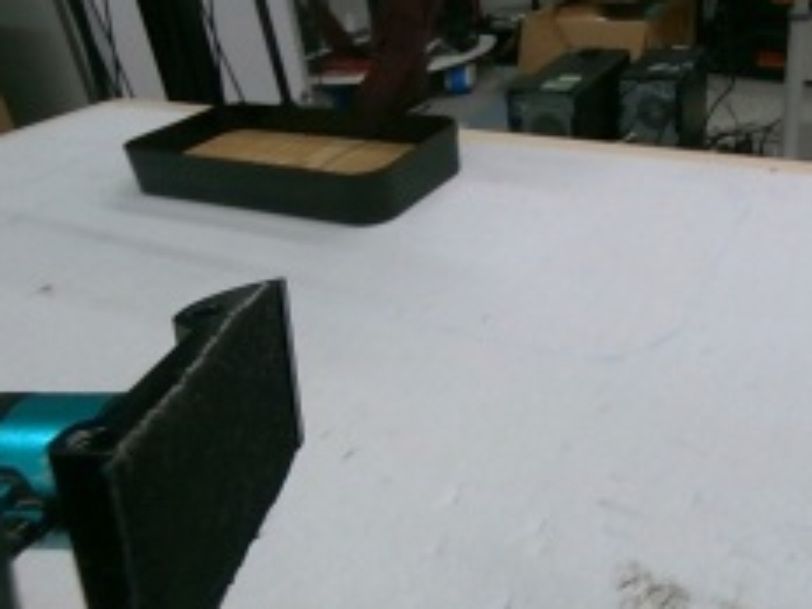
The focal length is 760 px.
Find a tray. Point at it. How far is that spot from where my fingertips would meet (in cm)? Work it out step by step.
Where the fingertips would meet: at (577, 334), depth ≈ 11.2 cm
Tray: at (292, 176), depth ≈ 40.8 cm
Ahead = object depth − fingertip depth = 40.8 − 11.2 = 29.6 cm
Right of the fingertips ≈ -13.0 cm
Down from the fingertips ≈ -6.7 cm
Straight-line distance = √(ahead² + right² + down²) = √(29.6² + (-13.0)² + (-6.7)²) = 33.0 cm
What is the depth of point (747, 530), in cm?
20.6
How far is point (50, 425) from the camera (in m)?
0.072
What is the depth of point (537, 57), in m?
2.819
